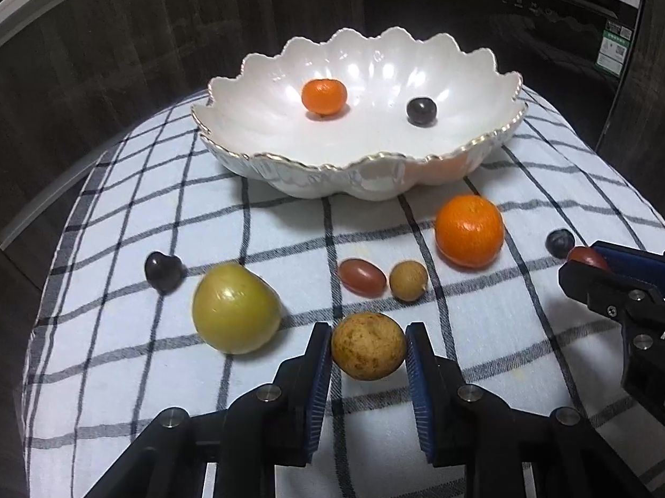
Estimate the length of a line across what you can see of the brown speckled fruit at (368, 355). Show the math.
Actual span ≈ 2.4 cm
Opposite edges: (368, 312), (368, 380)
Span in pixels = 380 - 312 = 68 px
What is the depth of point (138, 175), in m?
0.283
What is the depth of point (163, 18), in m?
0.399
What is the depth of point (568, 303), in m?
0.177
